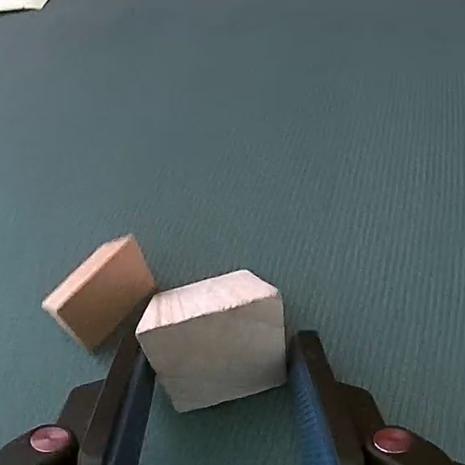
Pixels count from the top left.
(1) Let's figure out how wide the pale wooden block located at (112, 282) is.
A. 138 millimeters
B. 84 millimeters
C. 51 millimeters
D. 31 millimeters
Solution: D
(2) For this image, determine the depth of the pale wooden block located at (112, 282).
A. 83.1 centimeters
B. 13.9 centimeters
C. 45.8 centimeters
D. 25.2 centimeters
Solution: B
